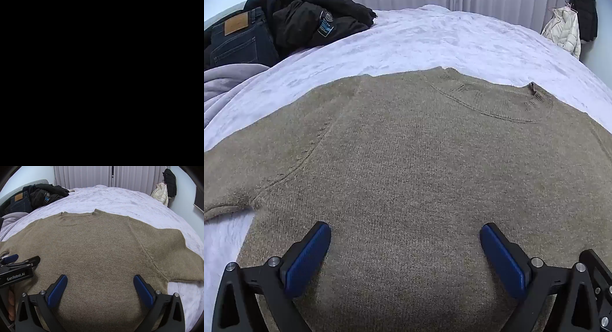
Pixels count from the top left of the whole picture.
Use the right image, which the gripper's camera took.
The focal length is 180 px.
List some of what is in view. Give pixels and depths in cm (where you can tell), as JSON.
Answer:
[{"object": "tan knit sweater", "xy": [403, 154], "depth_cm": 12.9}, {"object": "pale lilac bedspread", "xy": [432, 42], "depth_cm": 30.4}, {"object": "bunched lilac blanket", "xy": [208, 89]}, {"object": "black jacket", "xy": [310, 14]}]

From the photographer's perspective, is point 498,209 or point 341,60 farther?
point 341,60

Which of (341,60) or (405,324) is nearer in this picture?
(405,324)

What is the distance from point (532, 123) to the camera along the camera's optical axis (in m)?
0.152

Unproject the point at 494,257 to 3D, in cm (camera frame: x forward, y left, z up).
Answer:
(7.9, -4.7, -4.8)

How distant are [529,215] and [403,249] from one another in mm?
87

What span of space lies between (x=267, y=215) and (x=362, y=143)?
9.1 centimetres

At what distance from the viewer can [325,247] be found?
0.087m

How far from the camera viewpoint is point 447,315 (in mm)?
67

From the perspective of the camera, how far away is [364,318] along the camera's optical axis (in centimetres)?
6.6

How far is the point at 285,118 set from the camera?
0.525ft

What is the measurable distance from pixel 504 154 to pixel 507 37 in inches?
22.99

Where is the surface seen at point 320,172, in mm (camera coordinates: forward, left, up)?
(118, 63, -4)

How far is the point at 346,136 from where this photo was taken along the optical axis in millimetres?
138

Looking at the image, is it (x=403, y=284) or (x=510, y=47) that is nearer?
(x=403, y=284)

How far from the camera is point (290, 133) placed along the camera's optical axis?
0.470 feet

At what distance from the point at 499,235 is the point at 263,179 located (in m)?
0.171

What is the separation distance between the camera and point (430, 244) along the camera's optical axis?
9.2 centimetres
